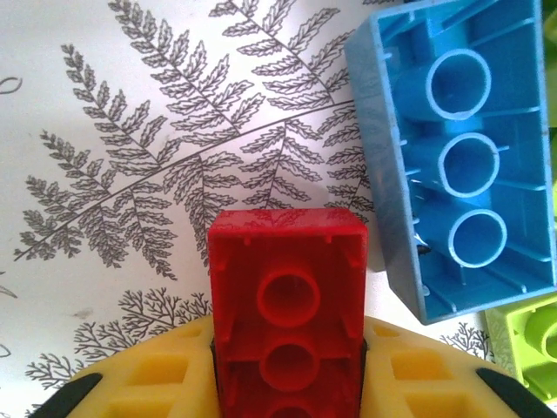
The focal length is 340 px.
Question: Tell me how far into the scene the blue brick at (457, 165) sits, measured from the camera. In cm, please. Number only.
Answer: 7.5

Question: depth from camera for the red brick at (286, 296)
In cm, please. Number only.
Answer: 7.6

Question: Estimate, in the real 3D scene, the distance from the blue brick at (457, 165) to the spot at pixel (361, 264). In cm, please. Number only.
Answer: 3.2

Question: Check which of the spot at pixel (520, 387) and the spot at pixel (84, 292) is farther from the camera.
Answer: spot at pixel (84, 292)

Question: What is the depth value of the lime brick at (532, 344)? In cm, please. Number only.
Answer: 9.3

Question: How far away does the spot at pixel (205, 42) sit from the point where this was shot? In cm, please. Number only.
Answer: 8.0

